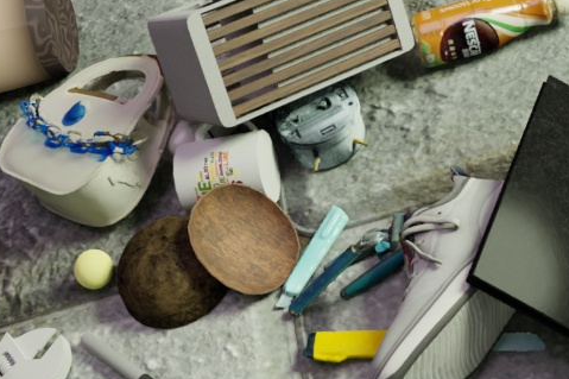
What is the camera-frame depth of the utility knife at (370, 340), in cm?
94.0
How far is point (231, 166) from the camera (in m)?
1.08
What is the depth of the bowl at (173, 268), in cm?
107.3
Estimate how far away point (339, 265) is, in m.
0.96
